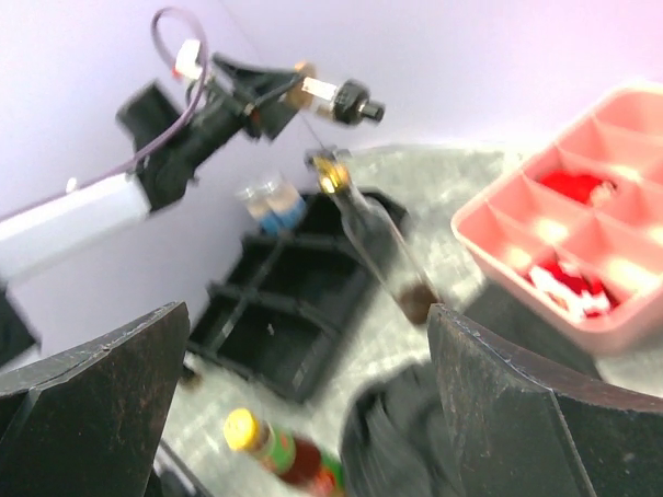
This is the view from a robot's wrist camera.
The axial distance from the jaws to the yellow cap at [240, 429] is five centimetres.
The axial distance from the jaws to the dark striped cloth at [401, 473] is three centimetres.
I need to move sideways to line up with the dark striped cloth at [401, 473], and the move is nine centimetres to the right.
